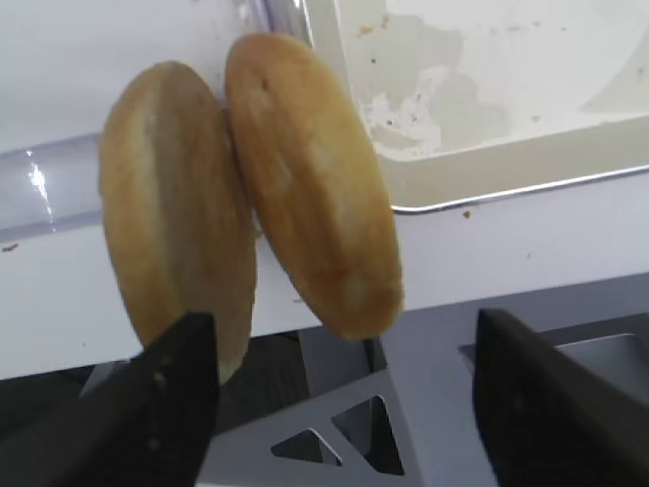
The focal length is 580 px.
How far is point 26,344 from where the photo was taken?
0.266 metres

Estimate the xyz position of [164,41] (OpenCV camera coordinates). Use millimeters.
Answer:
(-56, -70, 201)

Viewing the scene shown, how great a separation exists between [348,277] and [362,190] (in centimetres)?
2.5

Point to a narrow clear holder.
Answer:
(31, 190)

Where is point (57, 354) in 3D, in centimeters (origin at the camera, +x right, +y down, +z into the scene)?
(-12.0, 5.0, 26.8)

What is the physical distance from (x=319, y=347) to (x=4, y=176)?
469 mm

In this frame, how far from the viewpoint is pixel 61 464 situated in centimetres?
6.7

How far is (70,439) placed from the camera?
0.242 ft

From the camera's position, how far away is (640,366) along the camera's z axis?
431 mm

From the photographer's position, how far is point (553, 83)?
20.4 cm

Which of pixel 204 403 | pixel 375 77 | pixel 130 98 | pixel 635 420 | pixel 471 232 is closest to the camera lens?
pixel 635 420

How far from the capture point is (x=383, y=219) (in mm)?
134

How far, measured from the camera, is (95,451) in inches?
2.77

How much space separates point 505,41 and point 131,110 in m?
0.130

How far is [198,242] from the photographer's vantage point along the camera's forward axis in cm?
14.9

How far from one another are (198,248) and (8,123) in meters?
0.116

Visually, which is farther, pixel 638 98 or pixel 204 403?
pixel 638 98

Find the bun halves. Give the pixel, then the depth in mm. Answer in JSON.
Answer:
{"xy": [252, 186], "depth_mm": 189}

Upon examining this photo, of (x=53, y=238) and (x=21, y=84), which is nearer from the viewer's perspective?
(x=21, y=84)
